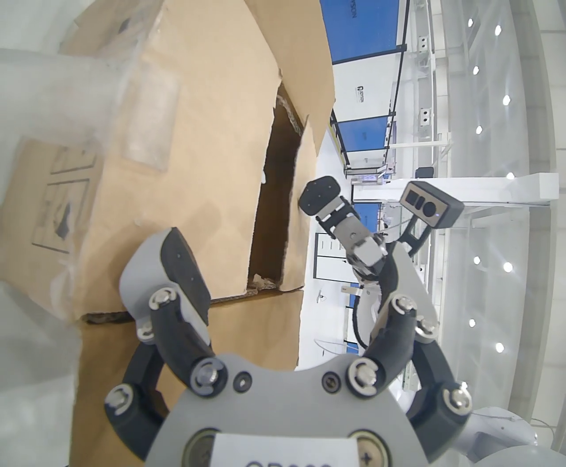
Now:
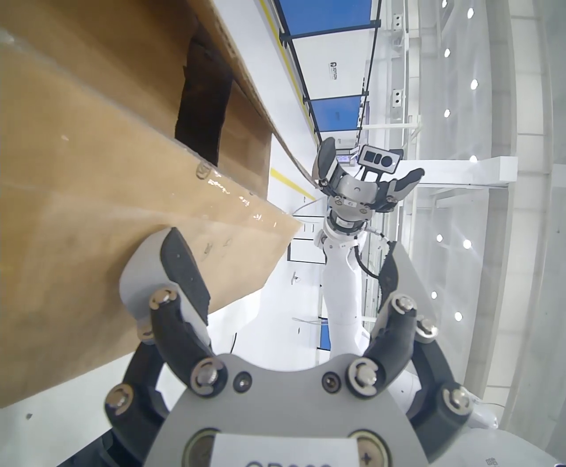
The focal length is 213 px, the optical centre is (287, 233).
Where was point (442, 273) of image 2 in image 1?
[482, 298]
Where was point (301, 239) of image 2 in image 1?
[328, 257]
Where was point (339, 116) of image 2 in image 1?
[366, 137]
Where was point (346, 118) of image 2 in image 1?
[373, 138]
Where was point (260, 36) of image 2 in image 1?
hidden
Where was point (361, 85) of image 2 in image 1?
[388, 106]
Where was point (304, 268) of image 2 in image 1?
[331, 286]
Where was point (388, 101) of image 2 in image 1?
[416, 120]
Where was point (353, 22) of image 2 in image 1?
[379, 48]
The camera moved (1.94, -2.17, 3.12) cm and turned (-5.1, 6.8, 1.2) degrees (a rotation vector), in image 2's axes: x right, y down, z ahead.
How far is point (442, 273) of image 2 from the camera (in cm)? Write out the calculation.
In image 1: (482, 298)
Lens distortion: too large to triangulate
Depth ≈ 532.9 cm
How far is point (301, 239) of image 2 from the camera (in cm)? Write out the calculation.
In image 1: (328, 257)
Lens distortion: small
With the camera's turn undone = (328, 257) rotated by (5.1, -6.8, -1.2) degrees = (302, 237)
Shift in y = 237 - 239 = -2 px, too small to triangulate
Depth ≈ 319.9 cm
